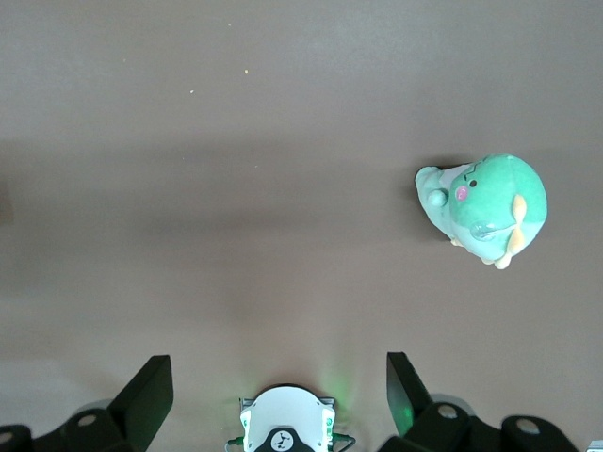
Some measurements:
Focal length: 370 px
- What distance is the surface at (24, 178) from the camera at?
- The depth is 22.1in.
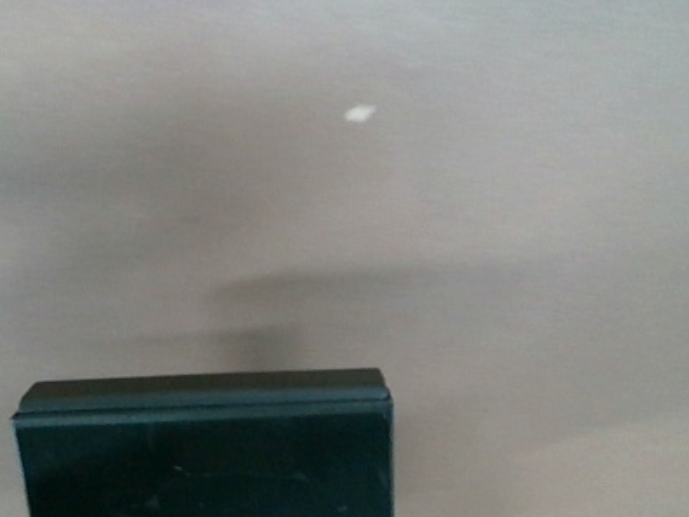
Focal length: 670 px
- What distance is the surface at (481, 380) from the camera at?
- The depth is 7.5in.
